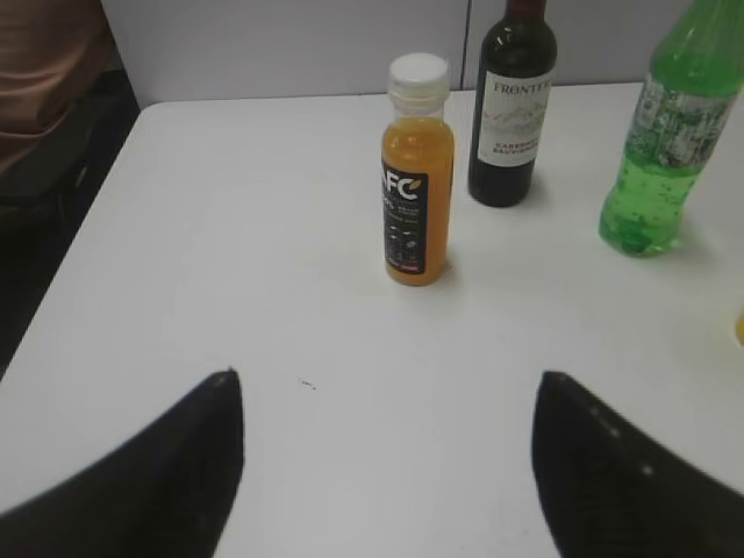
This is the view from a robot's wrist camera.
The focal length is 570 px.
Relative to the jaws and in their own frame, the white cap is 2.3 centimetres to the right, 5.6 centimetres up and 26.5 centimetres forward.
